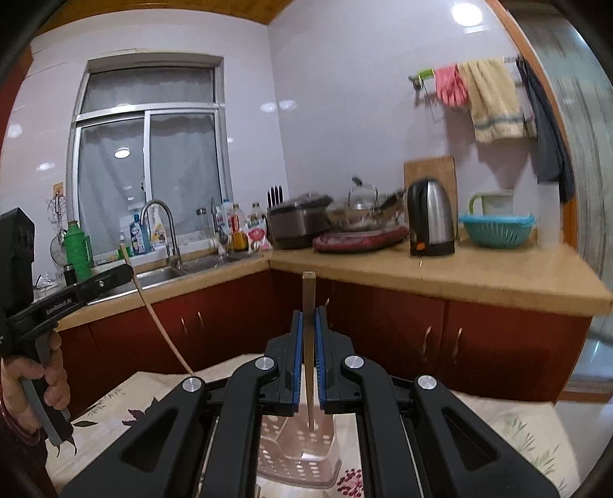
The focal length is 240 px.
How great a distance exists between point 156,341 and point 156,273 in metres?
0.436

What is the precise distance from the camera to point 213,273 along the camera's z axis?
2.755 ft

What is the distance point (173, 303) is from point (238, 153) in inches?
43.95

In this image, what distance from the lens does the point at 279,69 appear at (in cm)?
144.9

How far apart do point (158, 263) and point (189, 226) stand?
369 millimetres

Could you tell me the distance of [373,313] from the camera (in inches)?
24.20

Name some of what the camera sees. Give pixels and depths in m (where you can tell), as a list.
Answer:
- pink basket (290, 452): 0.207 m
- upright chopstick (308, 307)

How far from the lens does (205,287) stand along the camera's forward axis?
0.805 metres

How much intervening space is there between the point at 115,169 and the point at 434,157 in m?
1.829

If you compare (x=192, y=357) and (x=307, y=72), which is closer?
(x=192, y=357)

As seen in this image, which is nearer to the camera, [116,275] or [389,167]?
[116,275]

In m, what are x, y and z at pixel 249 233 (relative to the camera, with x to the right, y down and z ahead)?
(-0.308, -0.133, 1.220)

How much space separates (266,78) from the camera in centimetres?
148.8

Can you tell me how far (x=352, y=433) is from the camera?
314 millimetres

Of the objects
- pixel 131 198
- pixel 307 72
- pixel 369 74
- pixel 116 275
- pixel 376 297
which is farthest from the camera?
pixel 307 72

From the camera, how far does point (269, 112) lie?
1551mm

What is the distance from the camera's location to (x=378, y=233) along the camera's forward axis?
808 mm

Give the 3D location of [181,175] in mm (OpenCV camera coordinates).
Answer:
(-863, -565, 1367)
